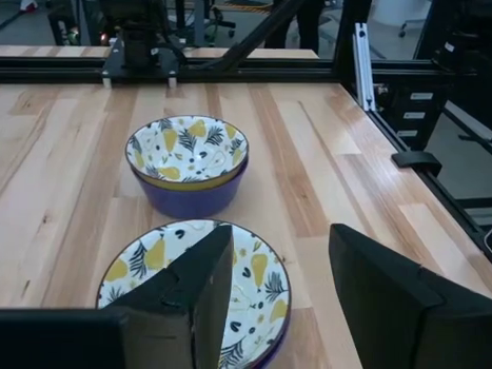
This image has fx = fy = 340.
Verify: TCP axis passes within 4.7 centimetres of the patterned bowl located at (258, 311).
No
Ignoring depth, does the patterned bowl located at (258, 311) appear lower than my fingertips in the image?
Yes
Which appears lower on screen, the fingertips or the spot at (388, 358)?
The spot at (388, 358)
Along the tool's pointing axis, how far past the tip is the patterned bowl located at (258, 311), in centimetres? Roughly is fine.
10 centimetres
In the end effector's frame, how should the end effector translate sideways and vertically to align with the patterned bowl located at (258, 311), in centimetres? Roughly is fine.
Left 1 centimetre, then down 11 centimetres
